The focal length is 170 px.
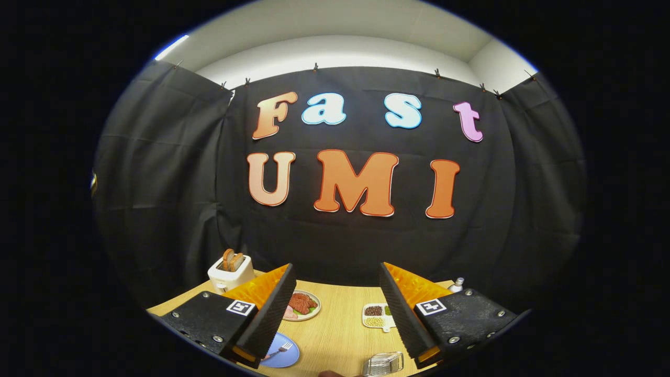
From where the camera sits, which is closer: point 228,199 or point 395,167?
point 395,167

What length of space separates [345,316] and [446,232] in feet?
1.97

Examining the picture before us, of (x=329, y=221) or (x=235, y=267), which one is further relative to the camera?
(x=329, y=221)

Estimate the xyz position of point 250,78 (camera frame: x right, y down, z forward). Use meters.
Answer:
(-0.645, -0.979, 0.835)

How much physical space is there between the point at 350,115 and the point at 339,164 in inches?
11.07

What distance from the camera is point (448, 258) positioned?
0.68 m

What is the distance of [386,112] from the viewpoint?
0.69 meters

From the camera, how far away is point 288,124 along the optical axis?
781 mm

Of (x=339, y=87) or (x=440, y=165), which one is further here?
(x=339, y=87)

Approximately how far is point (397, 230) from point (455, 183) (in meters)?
0.37

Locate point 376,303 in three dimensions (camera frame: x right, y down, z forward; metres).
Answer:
(0.137, 0.452, 0.497)

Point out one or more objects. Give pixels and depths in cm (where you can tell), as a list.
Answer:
- square coded marker [241,307]: 6.1 cm
- table [340,324]
- twin marker [430,306]: 6.2 cm

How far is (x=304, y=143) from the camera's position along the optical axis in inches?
30.14

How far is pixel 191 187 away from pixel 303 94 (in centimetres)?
86.9

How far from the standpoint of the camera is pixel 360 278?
75.0 centimetres

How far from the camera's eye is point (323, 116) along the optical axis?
2.457 feet

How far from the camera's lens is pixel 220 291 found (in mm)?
363

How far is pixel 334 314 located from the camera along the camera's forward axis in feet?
1.48
